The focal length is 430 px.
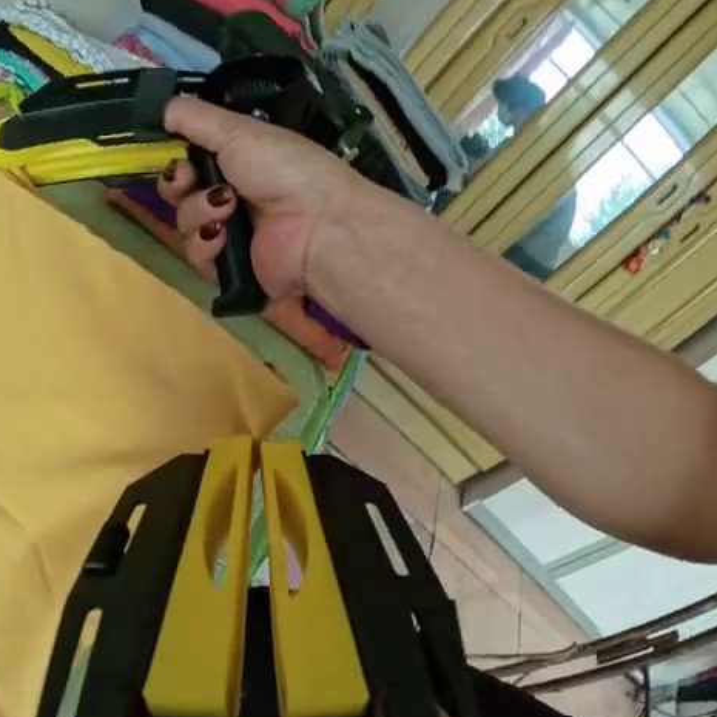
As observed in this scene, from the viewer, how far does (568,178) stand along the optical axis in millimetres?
1286

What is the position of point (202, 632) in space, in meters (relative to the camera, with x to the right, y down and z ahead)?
(-0.025, 0.046, 0.060)

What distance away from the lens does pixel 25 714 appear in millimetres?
161

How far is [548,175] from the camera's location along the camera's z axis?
1294 millimetres

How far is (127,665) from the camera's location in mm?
50

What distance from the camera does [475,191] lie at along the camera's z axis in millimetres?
1346

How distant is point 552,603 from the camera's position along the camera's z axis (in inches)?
76.86

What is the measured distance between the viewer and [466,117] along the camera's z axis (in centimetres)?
125.6

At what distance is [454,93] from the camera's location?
4.013ft

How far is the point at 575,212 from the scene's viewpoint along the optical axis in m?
1.33
